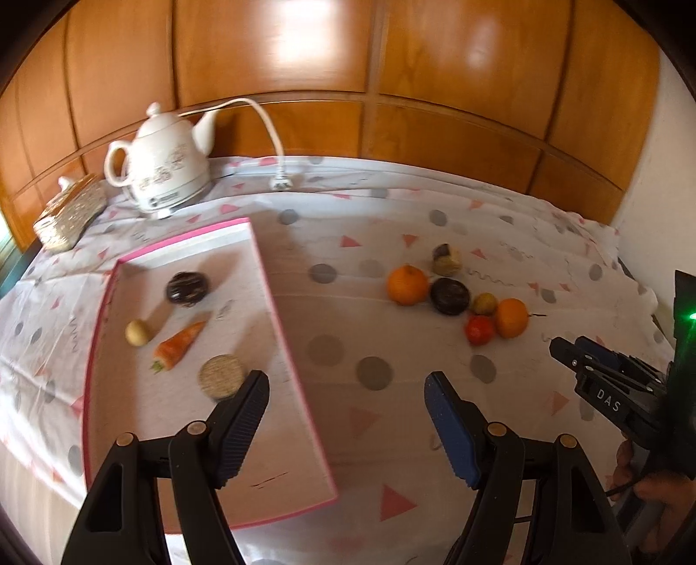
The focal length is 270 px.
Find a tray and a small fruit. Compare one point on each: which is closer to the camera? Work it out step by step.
Tray: pixel (283, 479), depth: about 14.3 cm
Small fruit: pixel (407, 283), depth: about 23.9 cm
Compare the depths: 14.3 < 23.9
Closer to the camera: tray
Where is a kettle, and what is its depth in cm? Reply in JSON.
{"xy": [168, 154], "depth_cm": 29.4}
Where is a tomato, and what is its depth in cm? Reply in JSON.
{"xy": [479, 330], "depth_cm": 22.1}
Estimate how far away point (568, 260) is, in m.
0.324
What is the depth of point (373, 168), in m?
0.446
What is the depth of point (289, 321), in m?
0.231
